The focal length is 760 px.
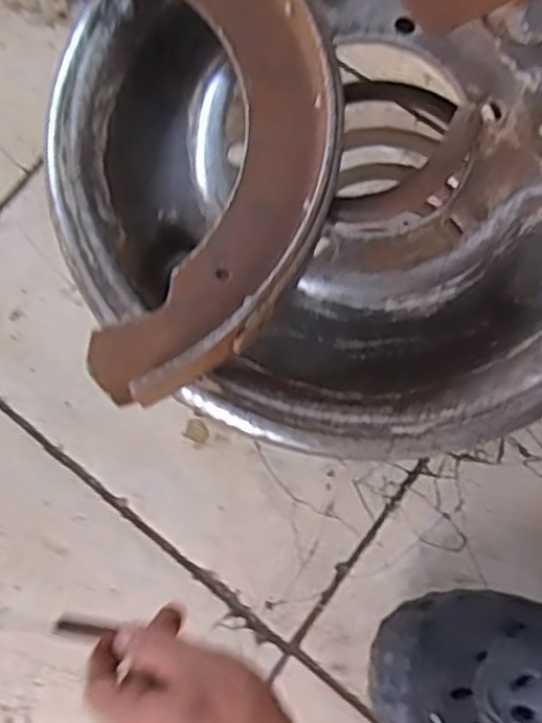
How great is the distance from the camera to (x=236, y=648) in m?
0.575

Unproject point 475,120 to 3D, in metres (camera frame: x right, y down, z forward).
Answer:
(0.086, -0.102, 0.310)

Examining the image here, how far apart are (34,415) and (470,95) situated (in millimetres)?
426

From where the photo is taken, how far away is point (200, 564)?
59.2cm

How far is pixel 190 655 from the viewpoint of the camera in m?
0.419

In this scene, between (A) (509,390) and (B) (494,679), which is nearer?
(A) (509,390)

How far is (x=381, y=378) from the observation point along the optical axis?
1.029 feet

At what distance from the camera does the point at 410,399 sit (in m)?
0.302

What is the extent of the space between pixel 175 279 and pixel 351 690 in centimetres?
40.4

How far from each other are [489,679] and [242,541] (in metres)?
0.193

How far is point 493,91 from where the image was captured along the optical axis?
0.324m

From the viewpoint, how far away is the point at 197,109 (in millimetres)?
331

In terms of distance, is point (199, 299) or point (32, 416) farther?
point (32, 416)

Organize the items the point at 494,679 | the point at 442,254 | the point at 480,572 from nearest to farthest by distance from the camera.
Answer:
the point at 442,254 < the point at 494,679 < the point at 480,572

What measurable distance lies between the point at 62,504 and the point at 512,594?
1.122 feet

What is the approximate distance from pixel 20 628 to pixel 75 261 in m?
0.380

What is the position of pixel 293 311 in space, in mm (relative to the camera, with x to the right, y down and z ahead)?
(10, -22, 319)

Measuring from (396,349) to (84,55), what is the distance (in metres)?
0.186

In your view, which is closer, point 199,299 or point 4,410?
point 199,299

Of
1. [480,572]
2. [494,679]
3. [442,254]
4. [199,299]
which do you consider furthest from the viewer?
[480,572]

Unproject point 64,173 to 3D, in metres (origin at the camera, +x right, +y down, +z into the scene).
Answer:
(-0.086, -0.079, 0.312)

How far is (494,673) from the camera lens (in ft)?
1.694

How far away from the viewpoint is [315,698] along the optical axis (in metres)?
0.573
